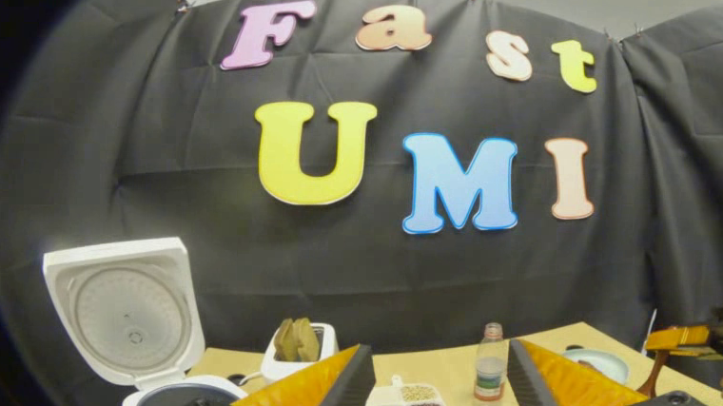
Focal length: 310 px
What's the depth of pixel column 636, row 62 in this frame?
About 695mm.

Looking at this photo, what's the depth of pixel column 634, row 49?
About 695mm.

How far back from the lens is pixel column 389, row 321?
About 867mm.

Which of these two is further from the camera: pixel column 662, row 183, pixel column 615, row 23?
Pixel column 615, row 23.

how far apart pixel column 634, row 49 and pixel column 662, row 183
About 666mm.

